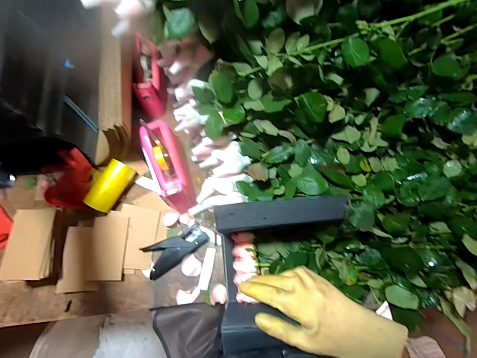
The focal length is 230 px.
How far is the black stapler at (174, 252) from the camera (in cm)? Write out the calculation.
Endpoints: (143, 272), (208, 236)
Real size ≈ 17.2 cm
Apparent size = sqrt((208 - 143)^2 + (272 - 236)^2) = 74 px
Distance = focal length * real size / apparent size = 230 * 17.2 / 74 = 53.5 cm
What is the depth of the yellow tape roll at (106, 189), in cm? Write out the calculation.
Endpoints: (124, 163), (91, 208)
Real size ≈ 13.3 cm
Apparent size = sqrt((124 - 91)^2 + (208 - 163)^2) = 56 px
Distance = focal length * real size / apparent size = 230 * 13.3 / 56 = 54.6 cm
